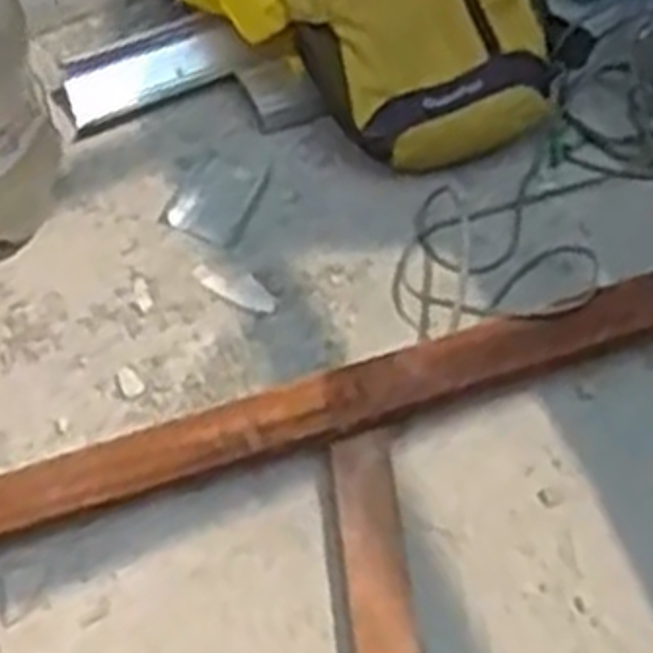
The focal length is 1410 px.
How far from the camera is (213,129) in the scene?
63.45 inches

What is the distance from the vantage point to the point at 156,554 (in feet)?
4.456

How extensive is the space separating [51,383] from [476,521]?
45.5 centimetres

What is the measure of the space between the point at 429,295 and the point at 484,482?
0.214m

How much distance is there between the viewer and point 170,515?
1371mm

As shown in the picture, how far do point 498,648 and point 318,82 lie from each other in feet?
2.194

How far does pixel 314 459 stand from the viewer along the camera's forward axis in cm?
137.4

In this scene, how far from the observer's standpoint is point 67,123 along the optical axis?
1.619 m

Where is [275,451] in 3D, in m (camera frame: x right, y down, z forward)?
(-0.048, 0.119, 1.354)

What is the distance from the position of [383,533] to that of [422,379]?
149mm

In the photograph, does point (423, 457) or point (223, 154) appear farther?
point (223, 154)

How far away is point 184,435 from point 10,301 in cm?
30.0

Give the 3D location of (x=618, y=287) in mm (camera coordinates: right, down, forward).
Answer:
(288, -39, 1384)

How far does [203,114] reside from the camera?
1.612 meters

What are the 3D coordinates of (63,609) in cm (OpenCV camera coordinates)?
(-24.6, 26.4, 133.4)

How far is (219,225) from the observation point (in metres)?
1.554

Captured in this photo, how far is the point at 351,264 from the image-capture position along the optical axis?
4.988 ft

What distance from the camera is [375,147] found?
60.82 inches

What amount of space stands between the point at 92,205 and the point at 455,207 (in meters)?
0.407
